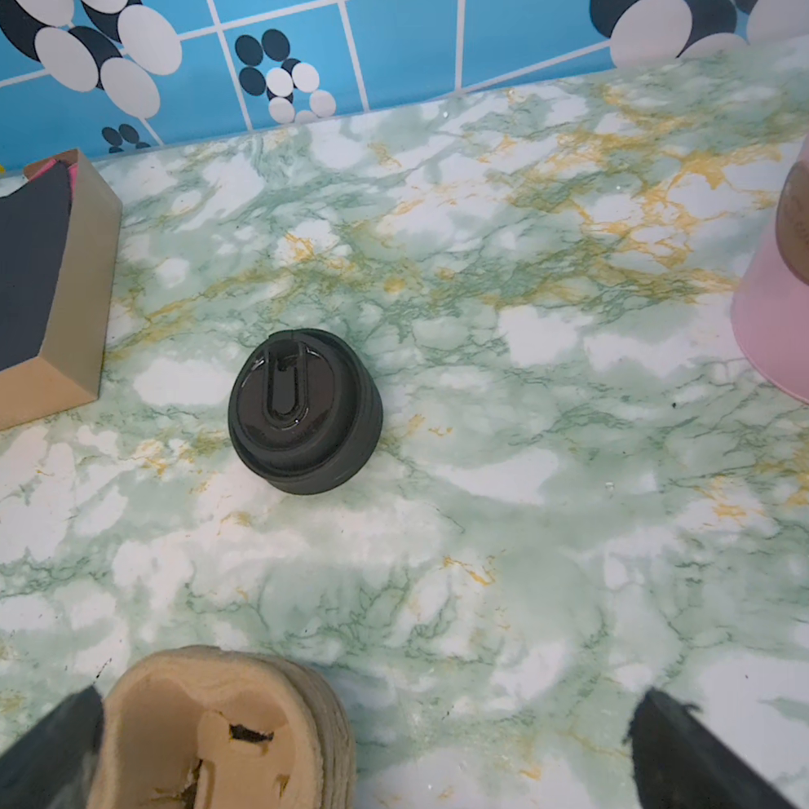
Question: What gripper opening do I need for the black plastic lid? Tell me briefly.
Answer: Something like 3 inches.

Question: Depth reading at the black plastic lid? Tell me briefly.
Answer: Approximately 12 inches.

